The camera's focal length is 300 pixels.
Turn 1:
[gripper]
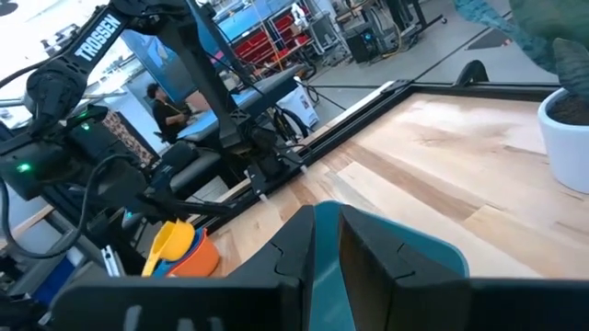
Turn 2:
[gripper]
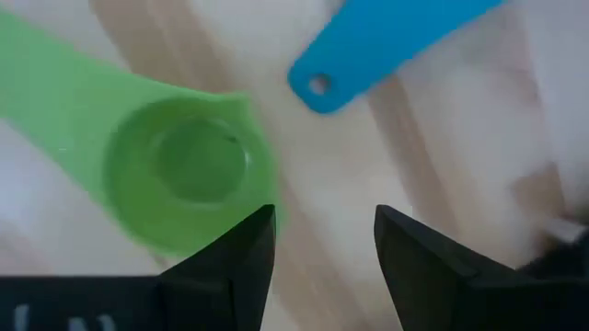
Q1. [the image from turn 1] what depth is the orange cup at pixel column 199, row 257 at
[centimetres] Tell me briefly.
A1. Roughly 51.6 cm from the viewpoint.

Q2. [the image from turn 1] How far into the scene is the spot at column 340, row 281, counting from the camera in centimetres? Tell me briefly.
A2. About 34.3 cm.

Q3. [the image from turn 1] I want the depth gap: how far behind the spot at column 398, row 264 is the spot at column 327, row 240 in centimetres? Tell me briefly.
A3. About 30.0 cm.

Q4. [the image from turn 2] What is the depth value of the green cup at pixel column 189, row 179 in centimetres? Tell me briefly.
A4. The green cup at pixel column 189, row 179 sits about 13.6 cm away.

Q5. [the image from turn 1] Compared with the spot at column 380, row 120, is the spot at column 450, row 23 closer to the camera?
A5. no

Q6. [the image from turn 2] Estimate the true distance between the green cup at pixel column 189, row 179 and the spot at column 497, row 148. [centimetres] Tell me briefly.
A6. Around 15.3 cm, point to point.

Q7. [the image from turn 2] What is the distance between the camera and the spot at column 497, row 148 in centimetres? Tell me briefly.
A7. Maybe 15.2 cm.

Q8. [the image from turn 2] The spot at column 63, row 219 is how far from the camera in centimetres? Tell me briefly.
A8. Approximately 13.6 cm.

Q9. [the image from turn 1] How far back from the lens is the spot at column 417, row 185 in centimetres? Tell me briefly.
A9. Maybe 42.1 cm.

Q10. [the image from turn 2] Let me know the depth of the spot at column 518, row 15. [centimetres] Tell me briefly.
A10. Depth: 13.6 cm.

